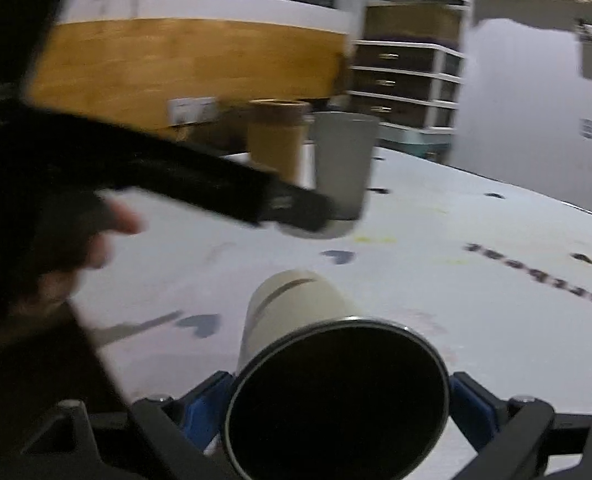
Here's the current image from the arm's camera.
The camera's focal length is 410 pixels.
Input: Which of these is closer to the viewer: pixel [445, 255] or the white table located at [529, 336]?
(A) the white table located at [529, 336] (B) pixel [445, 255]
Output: A
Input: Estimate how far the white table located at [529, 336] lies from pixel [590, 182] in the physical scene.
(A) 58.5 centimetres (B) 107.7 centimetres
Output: B
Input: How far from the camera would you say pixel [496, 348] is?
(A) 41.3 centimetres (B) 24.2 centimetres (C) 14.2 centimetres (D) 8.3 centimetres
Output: B
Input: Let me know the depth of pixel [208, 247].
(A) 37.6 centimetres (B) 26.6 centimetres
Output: A
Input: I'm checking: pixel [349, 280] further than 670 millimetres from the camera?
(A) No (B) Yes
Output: A
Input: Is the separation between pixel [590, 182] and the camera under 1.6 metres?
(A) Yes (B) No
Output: A
